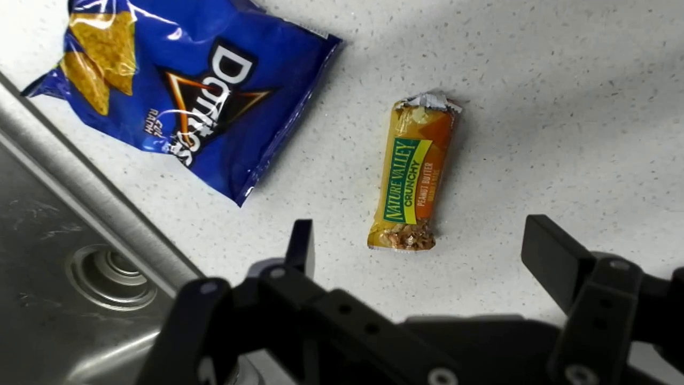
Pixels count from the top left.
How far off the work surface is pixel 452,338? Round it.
8 inches
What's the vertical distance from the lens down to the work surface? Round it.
10 inches
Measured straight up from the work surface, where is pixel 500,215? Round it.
0 inches
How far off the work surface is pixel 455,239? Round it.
0 inches
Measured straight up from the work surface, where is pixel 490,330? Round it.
8 inches
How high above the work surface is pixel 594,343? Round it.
8 inches
